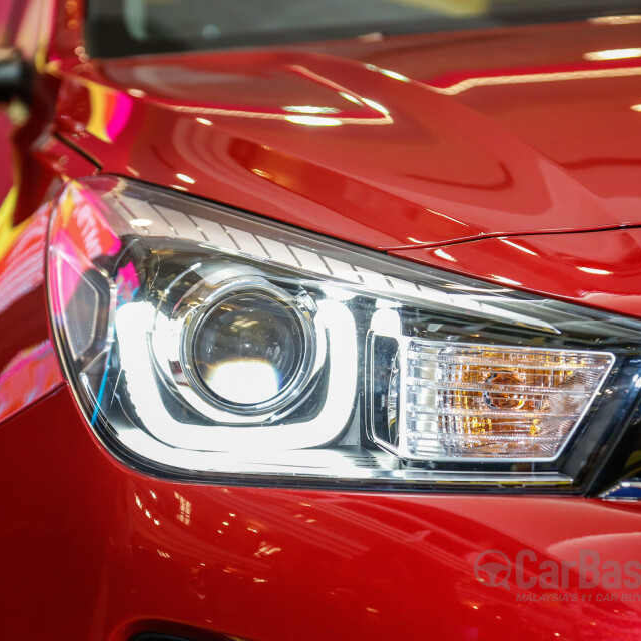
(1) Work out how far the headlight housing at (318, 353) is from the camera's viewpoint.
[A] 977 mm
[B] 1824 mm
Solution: [A] 977 mm
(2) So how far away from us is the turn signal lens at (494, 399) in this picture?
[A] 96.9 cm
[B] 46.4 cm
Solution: [A] 96.9 cm
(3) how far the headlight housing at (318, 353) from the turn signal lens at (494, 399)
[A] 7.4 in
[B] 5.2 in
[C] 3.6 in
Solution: [B] 5.2 in
